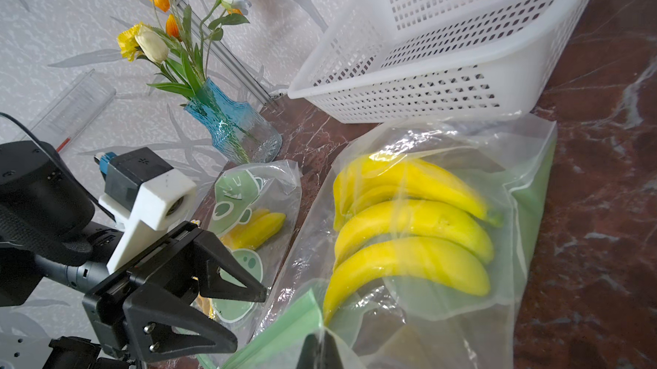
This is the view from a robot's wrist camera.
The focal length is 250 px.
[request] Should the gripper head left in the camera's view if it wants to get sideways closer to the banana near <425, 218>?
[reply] no
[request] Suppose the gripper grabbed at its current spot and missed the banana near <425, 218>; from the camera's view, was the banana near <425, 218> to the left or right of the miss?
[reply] right
